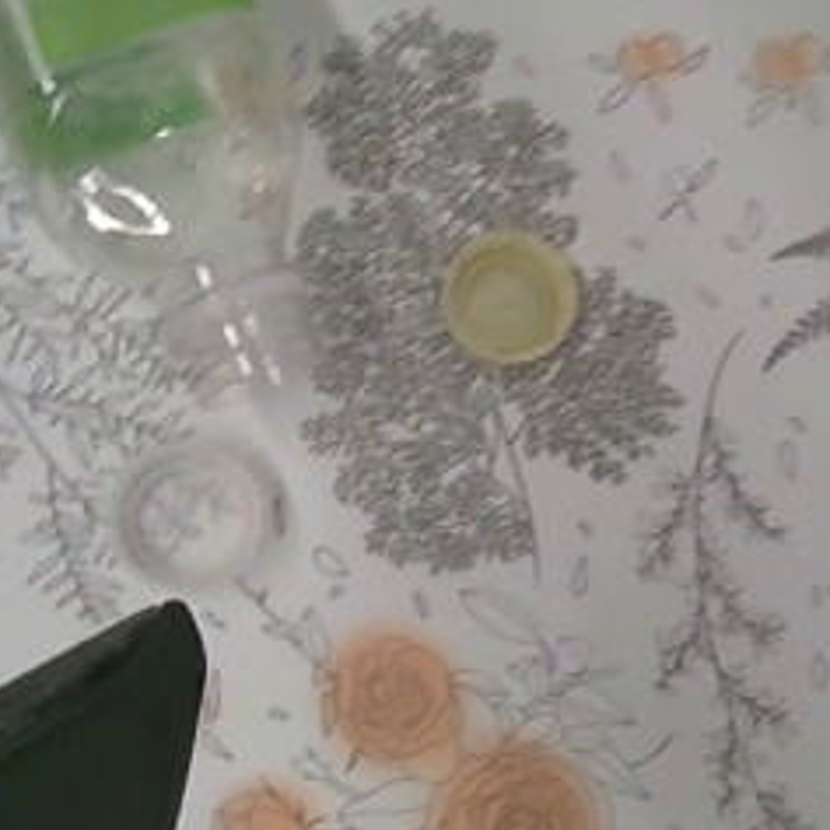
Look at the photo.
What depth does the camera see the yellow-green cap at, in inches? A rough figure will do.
Approx. 13 inches.
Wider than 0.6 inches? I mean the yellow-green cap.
Yes.
